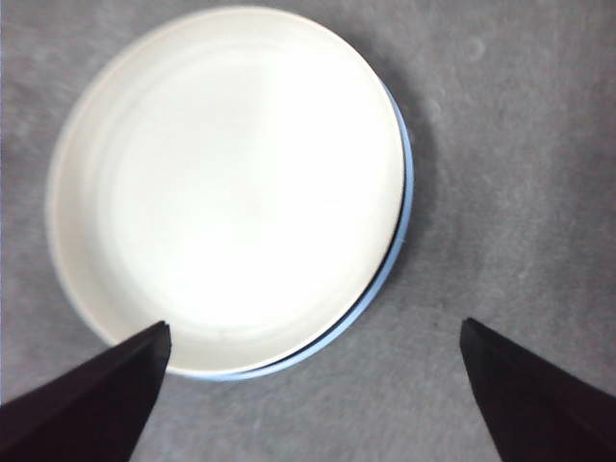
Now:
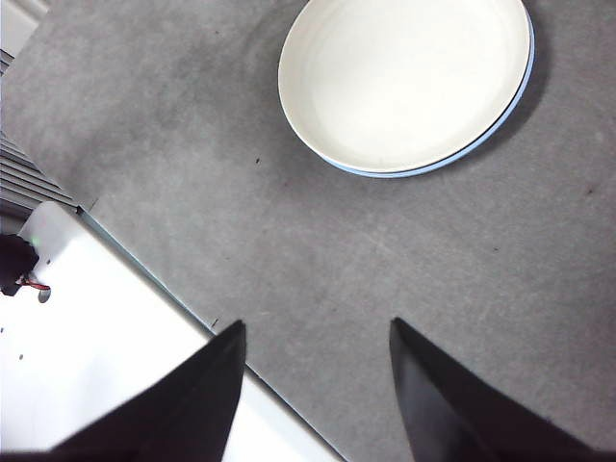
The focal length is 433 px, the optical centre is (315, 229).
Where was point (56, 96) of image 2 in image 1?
out of view
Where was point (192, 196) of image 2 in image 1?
out of view
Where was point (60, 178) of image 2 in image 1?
out of view
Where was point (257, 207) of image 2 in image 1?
out of view
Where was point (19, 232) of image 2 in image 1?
out of view
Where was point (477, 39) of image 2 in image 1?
[164, 84]
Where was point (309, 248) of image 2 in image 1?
hidden
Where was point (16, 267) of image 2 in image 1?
out of view
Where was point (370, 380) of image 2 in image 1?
out of view
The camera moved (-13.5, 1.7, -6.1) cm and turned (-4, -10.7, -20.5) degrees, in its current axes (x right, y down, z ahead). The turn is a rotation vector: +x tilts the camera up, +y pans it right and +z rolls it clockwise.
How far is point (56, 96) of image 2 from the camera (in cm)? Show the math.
Same point in image 1: out of view, so can't triangulate
Depth by eye ≈ 57.7 cm
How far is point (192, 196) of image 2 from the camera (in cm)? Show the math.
Same point in image 1: out of view, so can't triangulate
Depth by eye ≈ 44.0 cm
